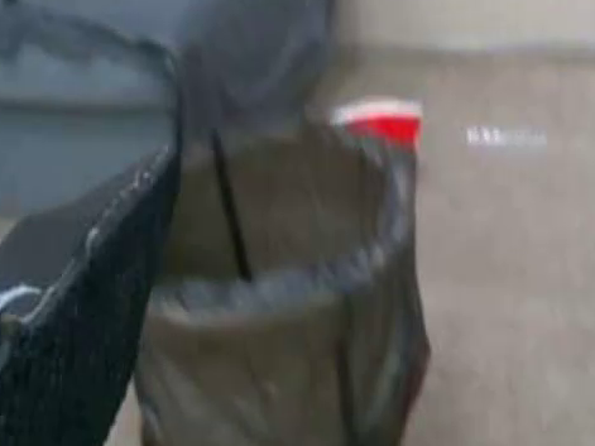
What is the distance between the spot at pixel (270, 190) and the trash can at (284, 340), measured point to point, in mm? 218
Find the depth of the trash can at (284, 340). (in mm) 407
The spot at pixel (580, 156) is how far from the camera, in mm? 1028
